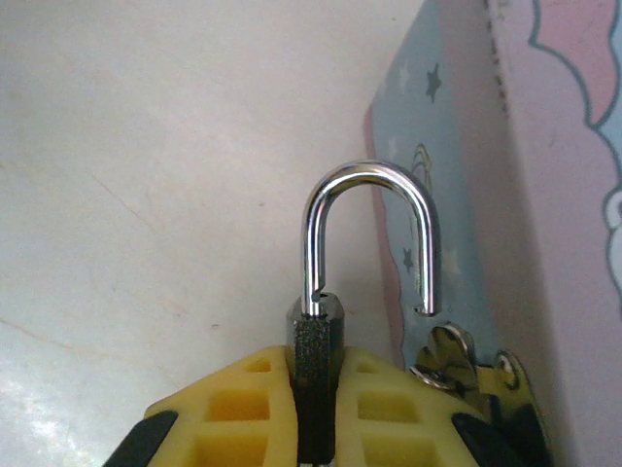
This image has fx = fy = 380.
- Next: the brass hasp or point (122, 167), which is closer to the camera? Reply in plain English. If something is missing from the image, reply none.
- The brass hasp sits closer.
- Out of point (17, 247) and point (362, 406), which is closer in? Reply in plain English.
- The closer one is point (362, 406).
- From where this photo was taken, how far away is point (19, 410), in inches? Reply in plain English.
- 4.2 in or so.
- Where in the image do you see the small dark metal padlock, and how far from the camera (in inches)? If something is missing from the image, reply none.
- (315, 331), 3.0 in
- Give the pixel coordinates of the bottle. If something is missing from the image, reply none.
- none
